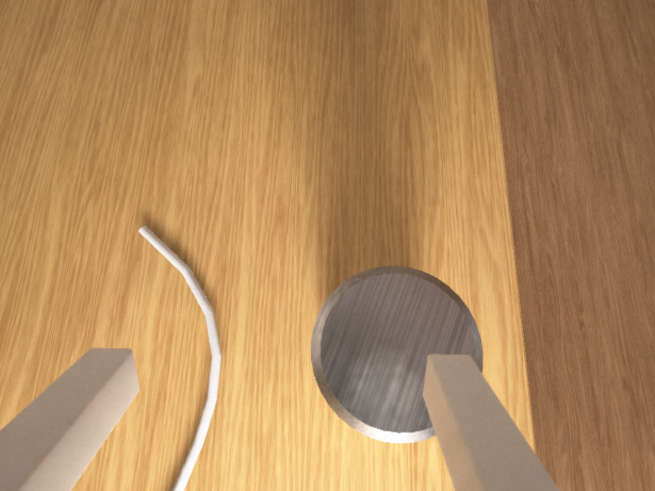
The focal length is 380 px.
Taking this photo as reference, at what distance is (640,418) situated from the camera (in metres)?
0.945

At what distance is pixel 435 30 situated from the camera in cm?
33.3

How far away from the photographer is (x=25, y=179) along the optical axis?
1.009 feet

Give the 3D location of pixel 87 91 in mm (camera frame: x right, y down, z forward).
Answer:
(-208, -134, 329)

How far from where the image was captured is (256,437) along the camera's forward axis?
247 millimetres

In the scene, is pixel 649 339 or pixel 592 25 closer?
pixel 649 339

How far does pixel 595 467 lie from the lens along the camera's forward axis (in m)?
0.919

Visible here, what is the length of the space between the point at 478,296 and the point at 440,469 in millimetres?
114

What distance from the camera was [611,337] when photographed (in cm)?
100.1

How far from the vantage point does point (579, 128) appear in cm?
117.6

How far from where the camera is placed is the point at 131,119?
31.9 cm

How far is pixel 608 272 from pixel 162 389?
3.905ft

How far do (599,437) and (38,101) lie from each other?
125.6cm

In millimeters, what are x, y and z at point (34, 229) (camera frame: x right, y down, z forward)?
(-229, -12, 295)

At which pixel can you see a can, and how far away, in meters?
(388,348), 0.142 meters

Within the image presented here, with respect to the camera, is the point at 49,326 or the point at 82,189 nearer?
the point at 49,326

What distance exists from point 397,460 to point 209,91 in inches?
12.48

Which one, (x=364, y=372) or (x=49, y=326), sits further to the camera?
(x=49, y=326)
